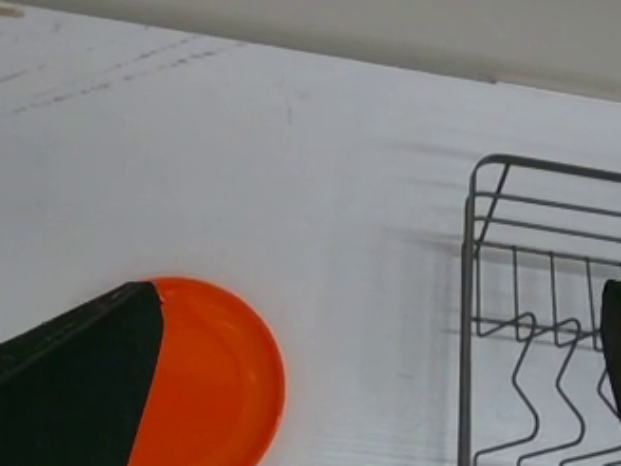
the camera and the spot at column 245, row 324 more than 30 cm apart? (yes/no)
yes
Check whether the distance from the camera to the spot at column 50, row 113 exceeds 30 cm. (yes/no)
yes
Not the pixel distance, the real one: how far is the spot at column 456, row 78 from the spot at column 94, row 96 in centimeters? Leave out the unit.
30.2
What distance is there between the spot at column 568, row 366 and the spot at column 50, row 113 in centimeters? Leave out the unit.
43.5
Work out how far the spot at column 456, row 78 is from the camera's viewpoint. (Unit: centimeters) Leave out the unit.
64.7
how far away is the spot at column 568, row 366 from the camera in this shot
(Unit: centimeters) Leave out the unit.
54.2
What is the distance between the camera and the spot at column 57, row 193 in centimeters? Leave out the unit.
55.8
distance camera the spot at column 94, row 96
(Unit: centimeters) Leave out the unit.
59.6
